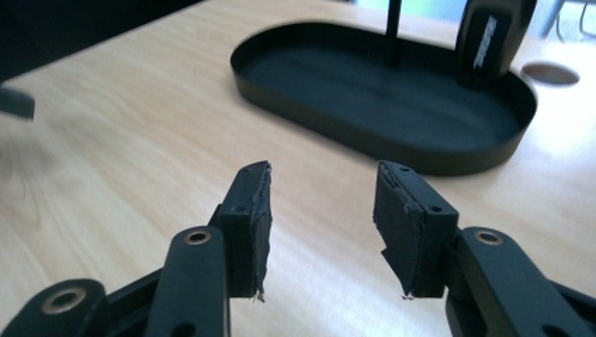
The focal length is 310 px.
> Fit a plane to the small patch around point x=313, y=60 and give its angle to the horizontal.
roughly 0 deg
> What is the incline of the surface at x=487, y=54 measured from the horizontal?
roughly 86 deg
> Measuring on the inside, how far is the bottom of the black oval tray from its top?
roughly 2.7 cm
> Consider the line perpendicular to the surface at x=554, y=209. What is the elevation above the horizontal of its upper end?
roughly 90 deg
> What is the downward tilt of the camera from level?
roughly 46 deg
